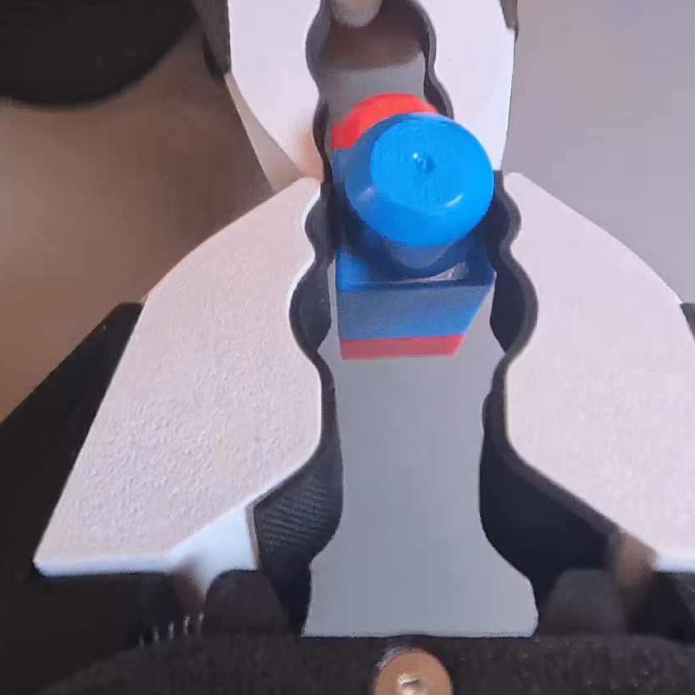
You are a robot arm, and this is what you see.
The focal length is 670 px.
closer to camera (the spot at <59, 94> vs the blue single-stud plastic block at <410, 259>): blue single-stud plastic block at <410, 259>
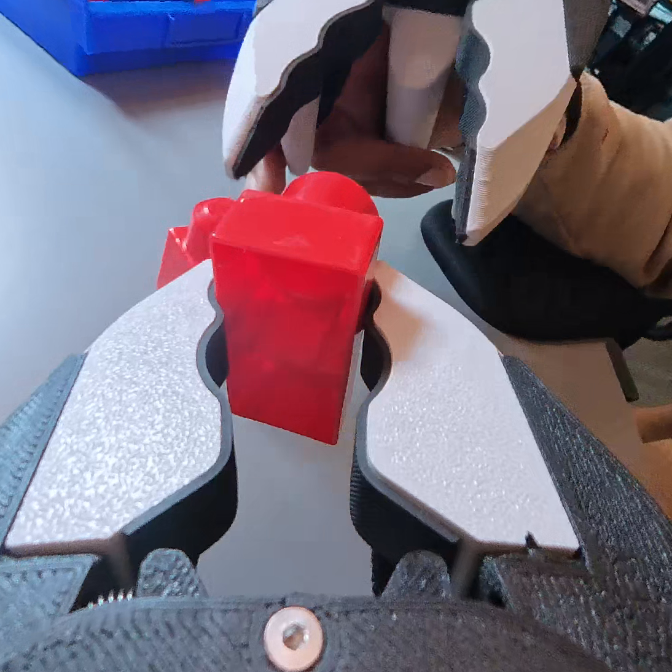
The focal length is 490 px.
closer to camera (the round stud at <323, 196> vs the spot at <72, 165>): round stud at <323, 196>
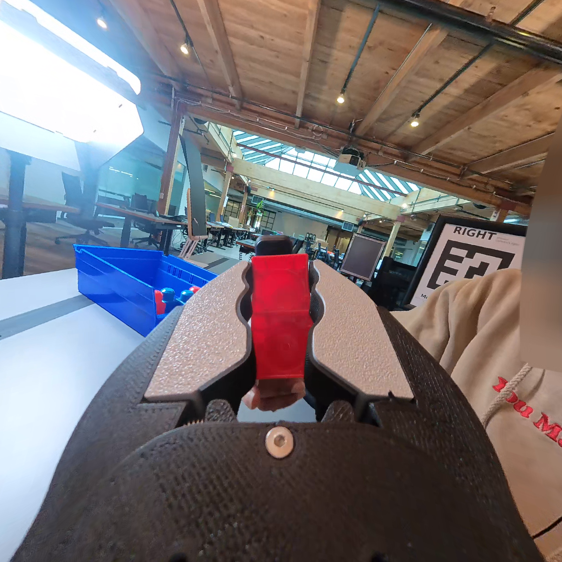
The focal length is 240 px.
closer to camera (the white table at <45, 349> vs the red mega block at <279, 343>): red mega block
